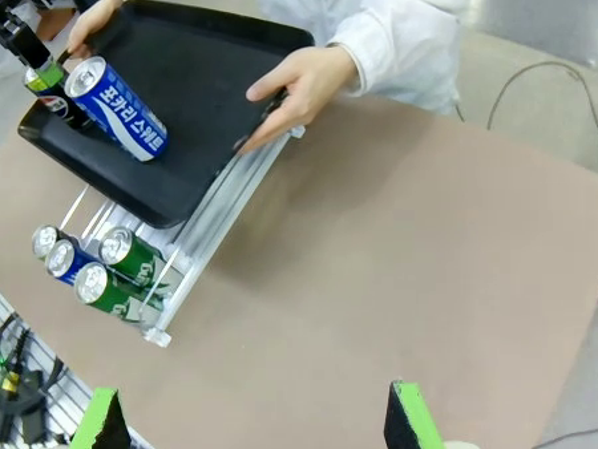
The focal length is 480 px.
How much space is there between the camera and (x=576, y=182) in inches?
20.72

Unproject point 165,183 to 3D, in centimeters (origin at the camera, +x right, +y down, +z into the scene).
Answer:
(-15.3, -4.8, 54.4)

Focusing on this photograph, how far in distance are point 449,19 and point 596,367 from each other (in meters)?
1.101

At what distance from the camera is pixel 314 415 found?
0.569 metres

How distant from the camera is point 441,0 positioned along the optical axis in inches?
19.95

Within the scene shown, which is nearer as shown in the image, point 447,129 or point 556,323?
point 556,323

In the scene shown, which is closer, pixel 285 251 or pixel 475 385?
pixel 475 385

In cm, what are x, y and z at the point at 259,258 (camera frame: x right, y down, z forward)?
(-5.6, 4.9, 69.4)

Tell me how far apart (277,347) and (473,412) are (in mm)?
266

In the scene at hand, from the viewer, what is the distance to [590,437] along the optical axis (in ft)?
3.516

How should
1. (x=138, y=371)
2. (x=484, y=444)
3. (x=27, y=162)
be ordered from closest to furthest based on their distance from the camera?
(x=484, y=444), (x=138, y=371), (x=27, y=162)

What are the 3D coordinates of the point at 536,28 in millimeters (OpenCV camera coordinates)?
(943, -772, 1652)

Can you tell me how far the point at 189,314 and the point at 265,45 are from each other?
0.408m

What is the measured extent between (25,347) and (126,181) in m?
0.446

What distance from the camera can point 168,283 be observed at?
0.646 metres

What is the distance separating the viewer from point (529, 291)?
1.666ft

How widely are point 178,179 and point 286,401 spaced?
309 millimetres

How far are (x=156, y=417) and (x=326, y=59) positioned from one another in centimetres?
55.3

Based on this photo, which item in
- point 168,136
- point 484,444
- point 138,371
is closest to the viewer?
point 484,444

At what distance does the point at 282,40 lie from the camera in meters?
0.563

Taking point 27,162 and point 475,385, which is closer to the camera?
point 475,385

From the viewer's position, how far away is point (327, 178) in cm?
69.4

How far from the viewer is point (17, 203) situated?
97.8 cm
